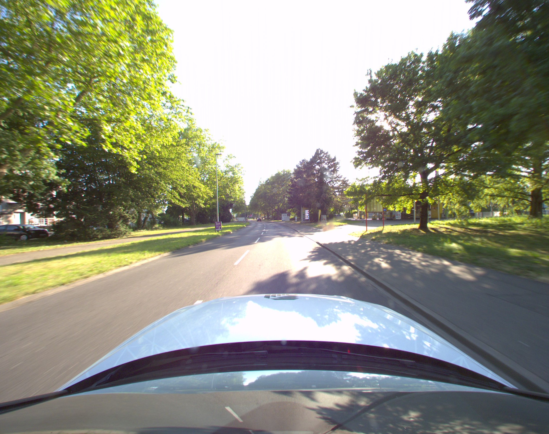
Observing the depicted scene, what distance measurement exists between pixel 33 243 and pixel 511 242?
2757 centimetres

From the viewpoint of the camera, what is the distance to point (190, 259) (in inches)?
316

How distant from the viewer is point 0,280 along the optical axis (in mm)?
4887

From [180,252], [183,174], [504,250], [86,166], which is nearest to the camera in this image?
[504,250]

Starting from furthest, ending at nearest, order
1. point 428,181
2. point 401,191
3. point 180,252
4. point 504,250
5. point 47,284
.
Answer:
point 401,191
point 428,181
point 180,252
point 504,250
point 47,284

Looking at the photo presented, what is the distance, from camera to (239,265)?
6.57 m

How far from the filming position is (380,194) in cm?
1610

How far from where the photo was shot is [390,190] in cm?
1594

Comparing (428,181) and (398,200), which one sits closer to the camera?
(428,181)

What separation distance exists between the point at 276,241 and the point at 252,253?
13.3 feet

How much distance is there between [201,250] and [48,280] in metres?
5.60

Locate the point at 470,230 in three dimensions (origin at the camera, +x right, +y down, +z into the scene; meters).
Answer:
(12.25, 0.94, 13.13)

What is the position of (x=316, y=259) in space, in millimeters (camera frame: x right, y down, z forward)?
(1363, 1541, 7428)

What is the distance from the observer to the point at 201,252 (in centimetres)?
967

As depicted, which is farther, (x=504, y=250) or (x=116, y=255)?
(x=116, y=255)

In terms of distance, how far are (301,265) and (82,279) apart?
6053 mm

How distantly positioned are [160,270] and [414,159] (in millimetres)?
13775

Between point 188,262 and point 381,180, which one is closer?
point 188,262

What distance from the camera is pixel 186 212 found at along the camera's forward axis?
43.2 m

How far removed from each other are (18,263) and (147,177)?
46.5 ft

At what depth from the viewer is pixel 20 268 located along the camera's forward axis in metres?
6.05

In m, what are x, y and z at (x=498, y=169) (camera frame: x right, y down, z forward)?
(11.82, -2.46, 11.06)

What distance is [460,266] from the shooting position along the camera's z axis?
5410 mm
